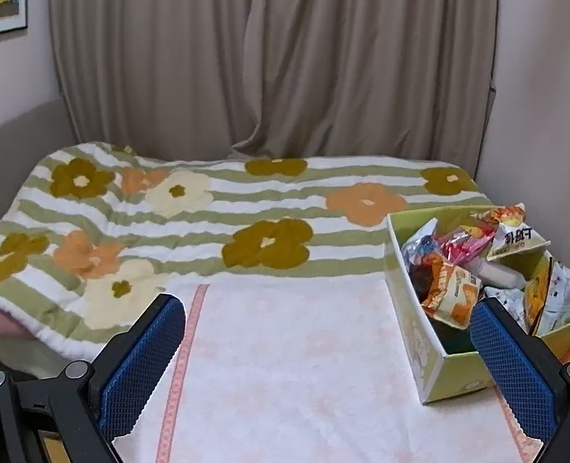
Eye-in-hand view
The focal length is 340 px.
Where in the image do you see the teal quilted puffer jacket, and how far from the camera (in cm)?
no teal quilted puffer jacket in view

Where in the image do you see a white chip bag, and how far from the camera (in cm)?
(514, 240), 45.5 centimeters

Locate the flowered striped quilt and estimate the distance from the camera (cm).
(219, 217), 118.9 centimeters

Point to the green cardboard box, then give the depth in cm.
(440, 364), 34.4 centimeters

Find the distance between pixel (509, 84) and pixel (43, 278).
around 185.5 centimeters

